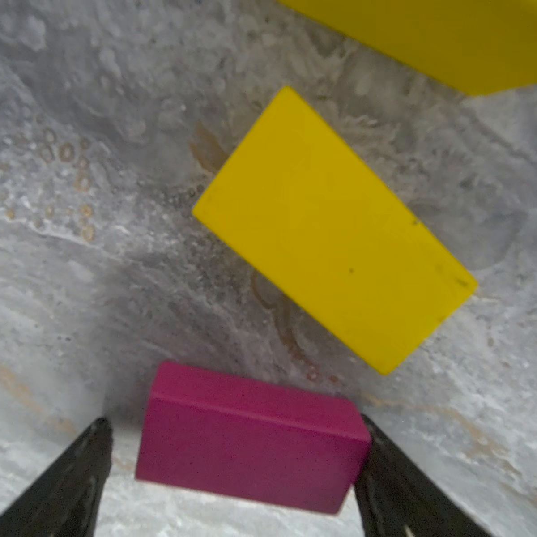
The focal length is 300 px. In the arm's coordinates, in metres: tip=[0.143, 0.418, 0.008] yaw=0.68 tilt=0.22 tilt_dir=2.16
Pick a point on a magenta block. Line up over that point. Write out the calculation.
Magenta block: pixel (249, 446)
Going straight down, the gripper lands at: (237, 434)
Offset right in the picture ≈ 0.003 m
Offset up in the picture ≈ 0.007 m (as if seen from straight overhead; perspective puts the point's pixel below the landing spot)
Picture right, in the arm's axes = (cos(yaw), sin(yaw)) = (cos(0.68), sin(0.68)) = (0.778, 0.629)
Picture up, in the arm's axes = (-sin(yaw), cos(yaw)) = (-0.629, 0.778)
Move = offset right · picture right + offset up · picture up = 0.003 · (0.778, 0.629) + 0.007 · (-0.629, 0.778) = (-0.002, 0.007) m
Target = tip + move = (0.143, 0.418) + (-0.002, 0.007) = (0.141, 0.425) m
Length of the move = √((-0.002)² + 0.007²) = 0.007 m
Lined up before the move (within 0.02 m)? 0.007 < 0.02, so yes
